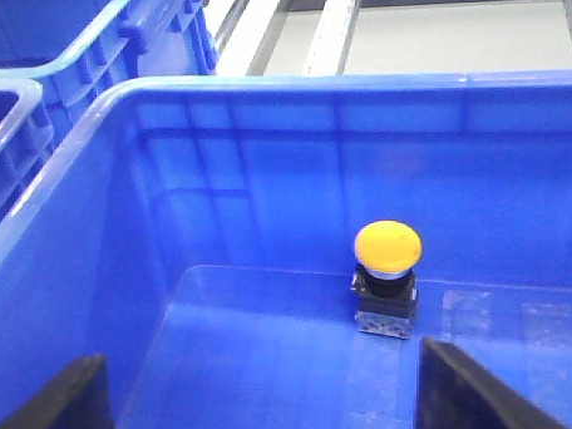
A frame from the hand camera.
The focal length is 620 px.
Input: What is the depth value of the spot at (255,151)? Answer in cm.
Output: 39.2 cm.
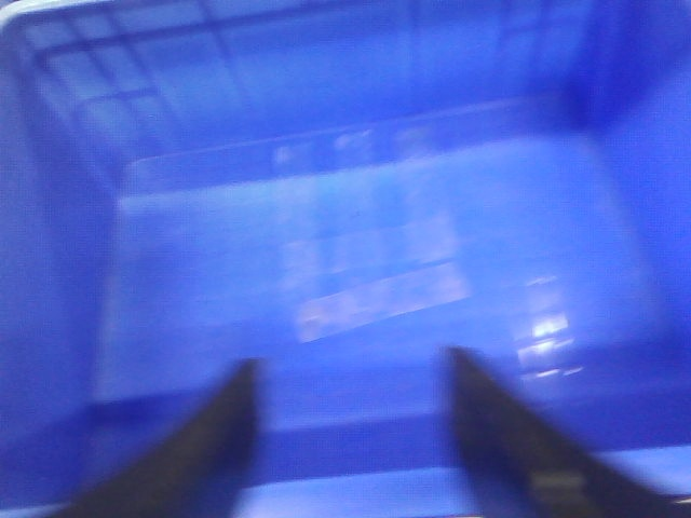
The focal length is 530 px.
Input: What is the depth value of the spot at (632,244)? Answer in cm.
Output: 38.4 cm.
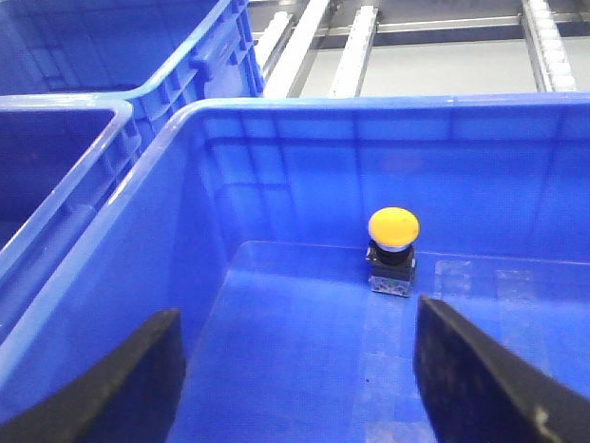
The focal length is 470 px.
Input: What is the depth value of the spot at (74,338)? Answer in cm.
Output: 26.7 cm.
